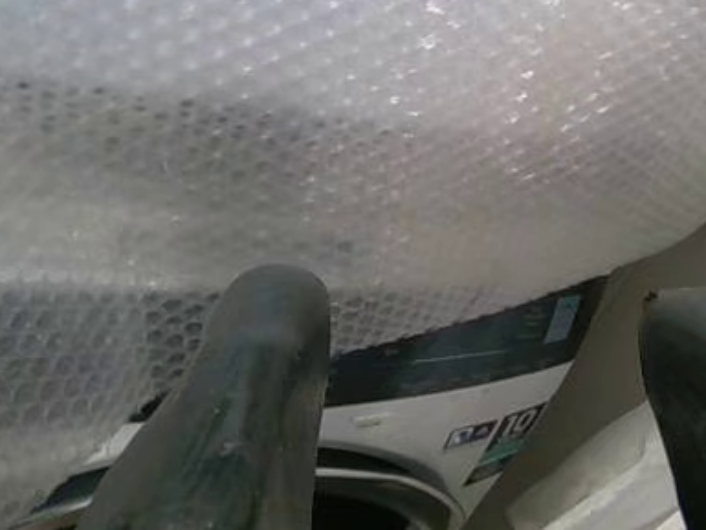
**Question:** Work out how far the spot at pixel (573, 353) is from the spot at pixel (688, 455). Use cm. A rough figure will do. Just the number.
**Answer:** 50

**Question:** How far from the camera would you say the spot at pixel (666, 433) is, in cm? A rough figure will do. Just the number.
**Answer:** 9

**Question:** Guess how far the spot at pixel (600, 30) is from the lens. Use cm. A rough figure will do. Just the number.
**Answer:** 28

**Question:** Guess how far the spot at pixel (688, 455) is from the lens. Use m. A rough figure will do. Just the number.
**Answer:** 0.08

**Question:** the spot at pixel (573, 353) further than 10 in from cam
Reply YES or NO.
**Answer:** YES

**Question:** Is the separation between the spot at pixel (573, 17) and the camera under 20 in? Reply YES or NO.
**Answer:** YES

